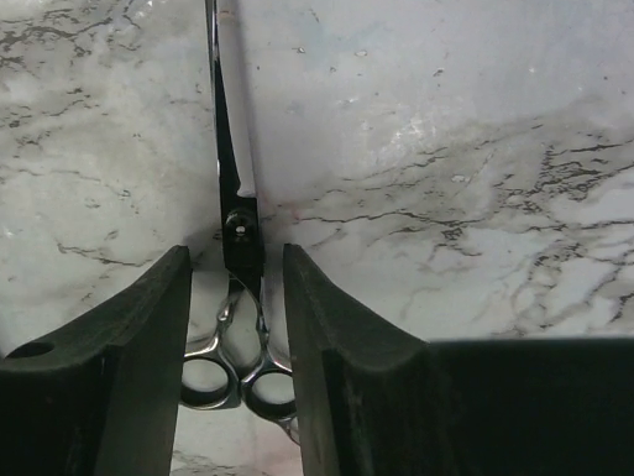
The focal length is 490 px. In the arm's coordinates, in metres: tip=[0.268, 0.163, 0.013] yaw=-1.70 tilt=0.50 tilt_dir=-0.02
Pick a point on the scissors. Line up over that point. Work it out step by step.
Scissors: pixel (242, 239)
Going straight down, the gripper lands at: (235, 254)
Offset right in the picture ≈ 0.002 m
Offset up in the picture ≈ 0.005 m
Picture right, in the arm's axes = (cos(yaw), sin(yaw)) = (cos(-1.70), sin(-1.70)) = (-0.129, -0.992)
Picture up, in the arm's axes = (-sin(yaw), cos(yaw)) = (0.992, -0.129)
Move = offset right * picture right + offset up * picture up = 0.002 * (-0.129, -0.992) + 0.005 * (0.992, -0.129) = (0.005, -0.003) m
New position = tip + move = (0.268, 0.163) + (0.005, -0.003) = (0.273, 0.160) m
Distance to move = sqrt(0.005^2 + (-0.003)^2) = 0.006 m
Lined up to begin with (within 0.02 m)? 0.006 < 0.02, so yes
